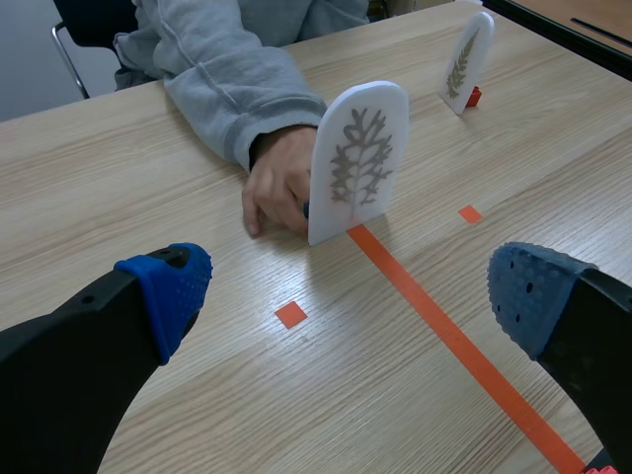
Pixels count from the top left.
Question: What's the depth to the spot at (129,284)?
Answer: The spot at (129,284) sits about 0.083 metres away.

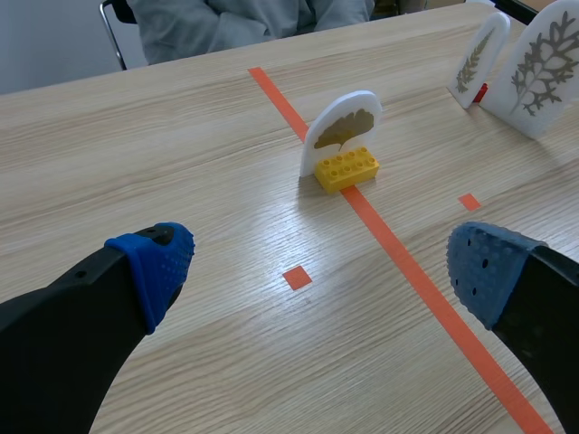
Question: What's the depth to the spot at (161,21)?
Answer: The spot at (161,21) sits about 0.623 metres away.

